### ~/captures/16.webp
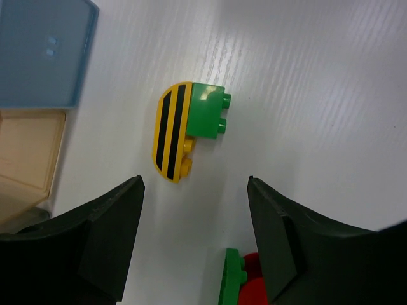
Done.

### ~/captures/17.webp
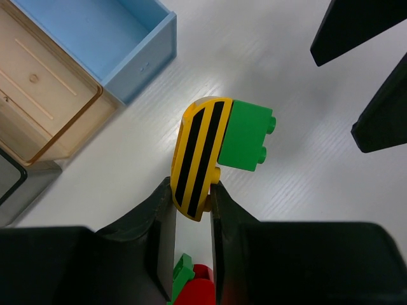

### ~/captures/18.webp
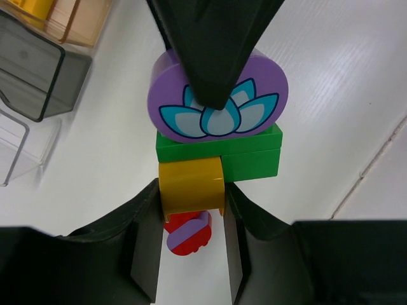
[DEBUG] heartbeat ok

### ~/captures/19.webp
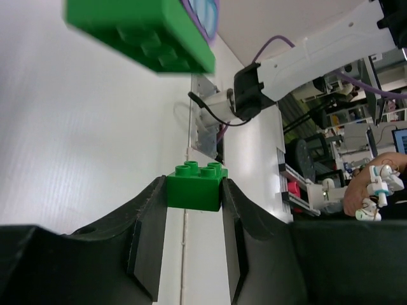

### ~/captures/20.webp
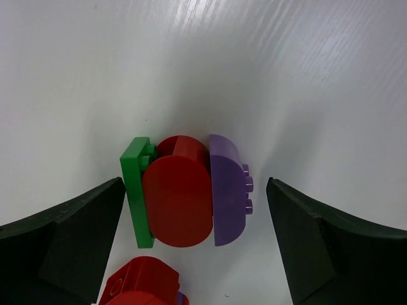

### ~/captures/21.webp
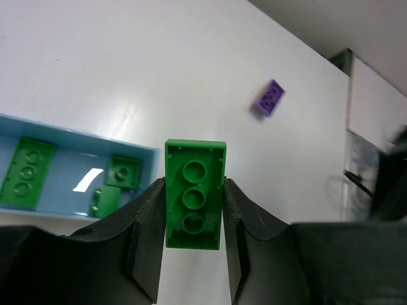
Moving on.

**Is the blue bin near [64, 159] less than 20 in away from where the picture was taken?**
Yes.

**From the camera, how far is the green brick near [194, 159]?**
5.4 in.

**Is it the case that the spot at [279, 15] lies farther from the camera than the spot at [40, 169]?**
Yes.

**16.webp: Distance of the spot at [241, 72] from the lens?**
6.8 in.

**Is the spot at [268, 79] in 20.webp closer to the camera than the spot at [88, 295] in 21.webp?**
No.

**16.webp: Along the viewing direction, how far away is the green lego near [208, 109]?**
5.9 in.

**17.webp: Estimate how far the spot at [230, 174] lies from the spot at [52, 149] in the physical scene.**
6.6 in.

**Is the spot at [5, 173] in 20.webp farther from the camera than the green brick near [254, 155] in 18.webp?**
Yes.

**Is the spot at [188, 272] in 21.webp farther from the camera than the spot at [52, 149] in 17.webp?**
Yes.

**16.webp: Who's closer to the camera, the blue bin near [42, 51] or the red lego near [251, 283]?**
The blue bin.

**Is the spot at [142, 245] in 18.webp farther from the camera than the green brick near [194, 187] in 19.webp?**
No.

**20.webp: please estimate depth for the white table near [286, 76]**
5.7 in.

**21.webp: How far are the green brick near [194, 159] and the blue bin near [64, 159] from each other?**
7.7 in.

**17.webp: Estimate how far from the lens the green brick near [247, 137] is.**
4.6 in.

